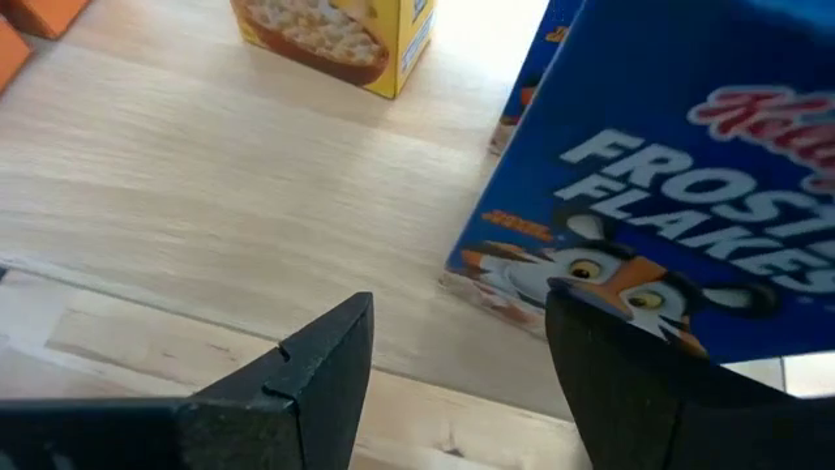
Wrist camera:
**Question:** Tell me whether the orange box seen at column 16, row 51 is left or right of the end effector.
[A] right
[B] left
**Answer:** B

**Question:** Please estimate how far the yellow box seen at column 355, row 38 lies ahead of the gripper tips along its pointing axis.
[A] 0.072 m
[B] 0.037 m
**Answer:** A

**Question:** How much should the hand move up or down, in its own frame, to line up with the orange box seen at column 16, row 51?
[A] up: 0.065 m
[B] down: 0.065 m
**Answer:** A

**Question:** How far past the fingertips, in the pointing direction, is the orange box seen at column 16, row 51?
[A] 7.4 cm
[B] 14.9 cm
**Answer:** A

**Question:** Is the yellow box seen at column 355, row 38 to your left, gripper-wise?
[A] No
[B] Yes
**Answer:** B

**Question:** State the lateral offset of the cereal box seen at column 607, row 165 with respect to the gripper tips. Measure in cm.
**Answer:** Right: 1.9 cm

